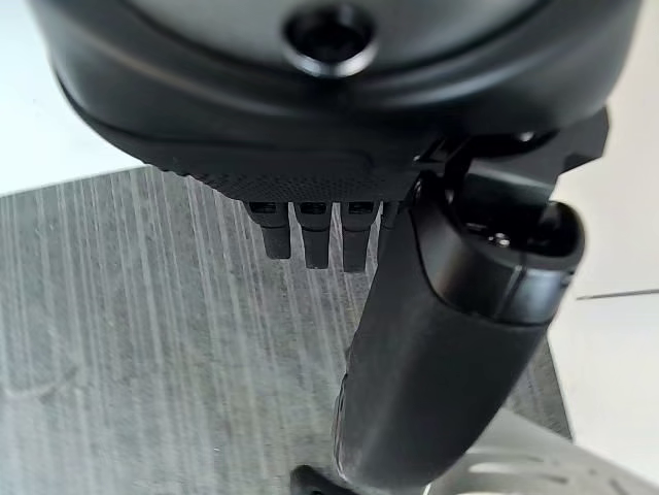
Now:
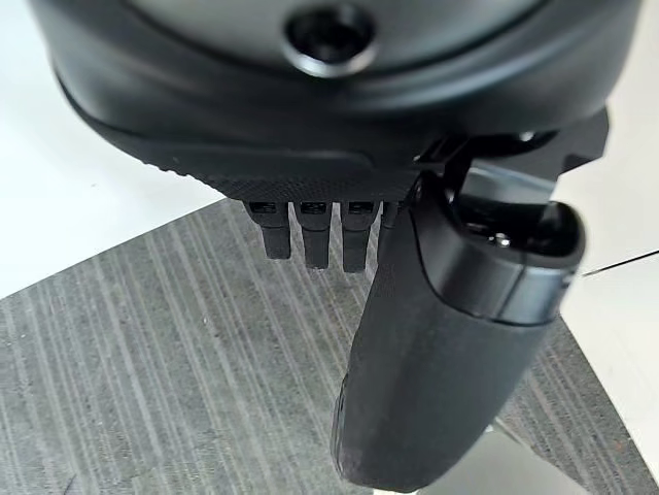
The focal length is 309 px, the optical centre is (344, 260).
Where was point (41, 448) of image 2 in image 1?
[54, 334]
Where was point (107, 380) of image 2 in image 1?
[126, 288]
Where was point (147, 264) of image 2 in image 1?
[181, 192]
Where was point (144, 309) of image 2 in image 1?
[171, 233]
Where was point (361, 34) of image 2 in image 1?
on the gripper
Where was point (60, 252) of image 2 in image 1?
[102, 160]
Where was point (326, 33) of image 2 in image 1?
on the gripper
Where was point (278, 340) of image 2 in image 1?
[287, 290]
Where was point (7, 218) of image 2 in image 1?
[63, 116]
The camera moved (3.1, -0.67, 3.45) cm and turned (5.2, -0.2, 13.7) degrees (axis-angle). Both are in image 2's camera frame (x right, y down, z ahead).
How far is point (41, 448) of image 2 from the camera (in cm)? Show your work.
In image 1: (54, 334)
Lens distortion: too large to triangulate
Depth ≈ 48.1 cm
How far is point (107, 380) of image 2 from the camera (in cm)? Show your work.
In image 1: (126, 288)
Lens distortion: small
Corrected for the turn = (126, 288) rotated by (-5.2, 0.2, -13.7) degrees = (140, 368)
Parallax in x = 140 - 107 = 33 px
Pixels from centre = 140 - 344 = -204 px
Depth = (focal length × move right - pixels from centre × move ahead) / parallax = (309 × 3.1 - (-204) × 3.45) / 33 = (957.9 - (-703.8)) / 33 = 1661.7 / 33 = 50.4 cm
